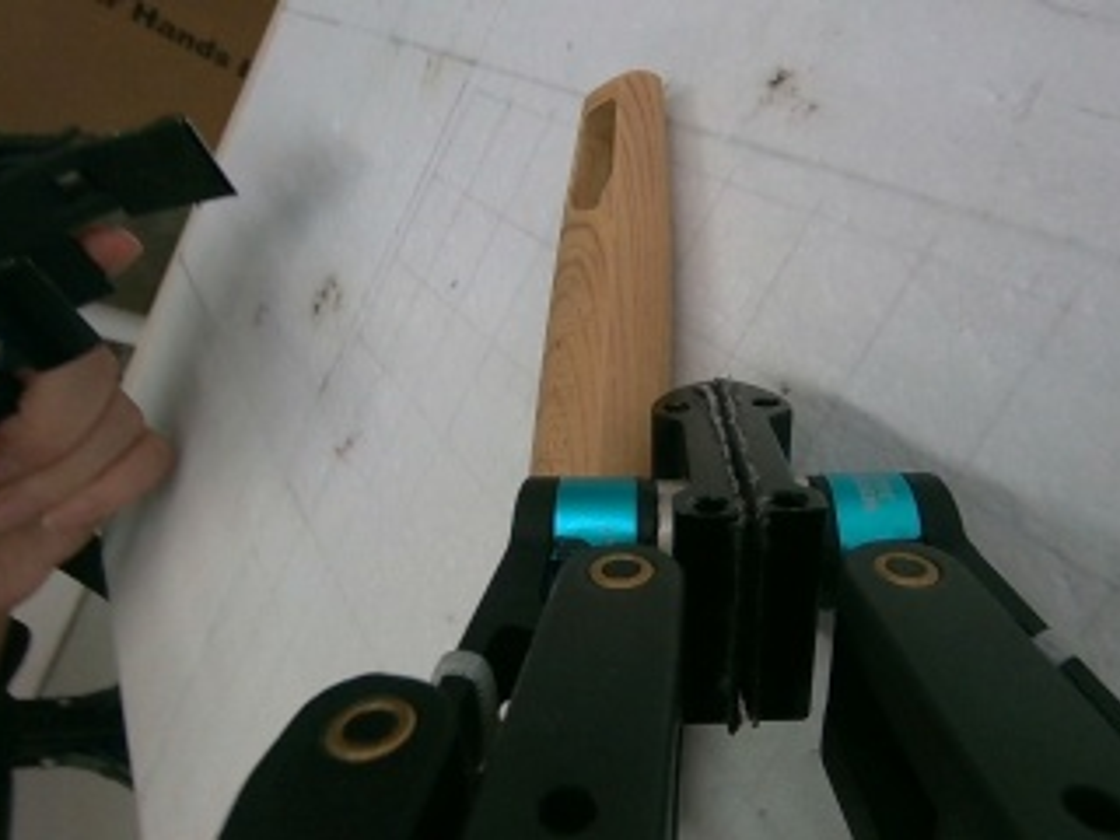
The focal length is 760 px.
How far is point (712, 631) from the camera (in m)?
0.07
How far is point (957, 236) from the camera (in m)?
0.10
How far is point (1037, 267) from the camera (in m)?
0.09
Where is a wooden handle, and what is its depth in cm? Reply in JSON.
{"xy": [607, 334], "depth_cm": 10.7}
